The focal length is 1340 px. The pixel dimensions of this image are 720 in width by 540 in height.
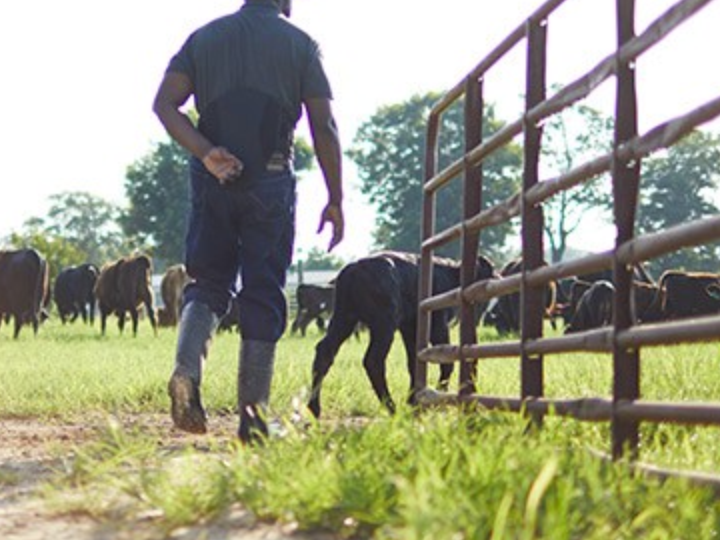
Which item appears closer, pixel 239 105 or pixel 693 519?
pixel 693 519

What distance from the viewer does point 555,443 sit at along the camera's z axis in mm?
5061

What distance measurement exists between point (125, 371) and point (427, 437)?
8.66 metres

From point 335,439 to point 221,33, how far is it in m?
2.50

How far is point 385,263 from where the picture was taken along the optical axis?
32.7ft

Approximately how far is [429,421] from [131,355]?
12084 mm

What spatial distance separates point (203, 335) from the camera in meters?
6.59

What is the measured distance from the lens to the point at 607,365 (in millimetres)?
13811

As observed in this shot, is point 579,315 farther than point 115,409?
Yes

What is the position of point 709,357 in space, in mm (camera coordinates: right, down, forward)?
(3620, 897, 14531)

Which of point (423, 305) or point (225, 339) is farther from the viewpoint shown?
point (225, 339)

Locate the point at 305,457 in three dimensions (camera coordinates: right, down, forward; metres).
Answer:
(-0.18, 0.60, 4.38)

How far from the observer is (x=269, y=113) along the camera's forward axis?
6634 mm

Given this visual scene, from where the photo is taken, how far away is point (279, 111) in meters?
6.66

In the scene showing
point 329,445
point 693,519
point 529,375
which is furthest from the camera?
point 529,375

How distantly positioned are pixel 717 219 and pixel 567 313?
24542 mm

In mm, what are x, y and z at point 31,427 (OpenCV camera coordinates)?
(-2024, 971, 8185)

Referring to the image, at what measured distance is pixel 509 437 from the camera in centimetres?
503

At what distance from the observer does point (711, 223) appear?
13.7 ft

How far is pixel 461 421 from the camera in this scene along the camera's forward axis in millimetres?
5760

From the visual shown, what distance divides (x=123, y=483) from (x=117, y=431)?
0.84 meters

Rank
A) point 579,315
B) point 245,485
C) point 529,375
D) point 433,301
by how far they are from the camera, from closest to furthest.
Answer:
point 245,485, point 529,375, point 433,301, point 579,315

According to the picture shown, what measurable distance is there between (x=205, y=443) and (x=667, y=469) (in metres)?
2.87
